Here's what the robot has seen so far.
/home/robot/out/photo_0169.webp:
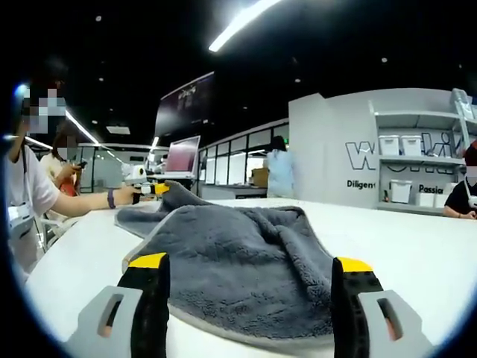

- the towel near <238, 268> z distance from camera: 0.18 metres
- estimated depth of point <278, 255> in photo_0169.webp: 0.21 metres
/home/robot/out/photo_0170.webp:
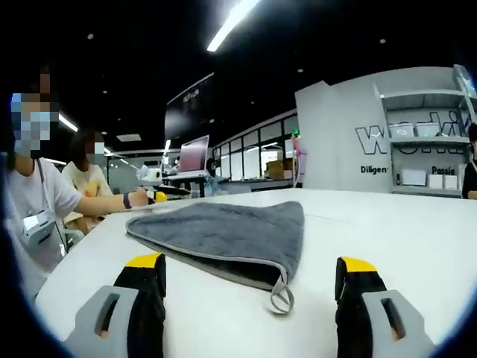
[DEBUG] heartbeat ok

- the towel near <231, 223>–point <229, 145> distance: 5.80 metres
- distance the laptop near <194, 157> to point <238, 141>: 4.65 metres
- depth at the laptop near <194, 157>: 0.99 metres
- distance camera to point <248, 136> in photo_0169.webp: 4.77 metres
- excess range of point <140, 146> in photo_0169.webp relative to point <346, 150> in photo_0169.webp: 2.79 metres
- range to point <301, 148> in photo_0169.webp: 2.69 metres
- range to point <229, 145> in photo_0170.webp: 5.81 metres
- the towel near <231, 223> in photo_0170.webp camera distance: 0.29 metres
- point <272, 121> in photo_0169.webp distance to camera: 3.87 metres
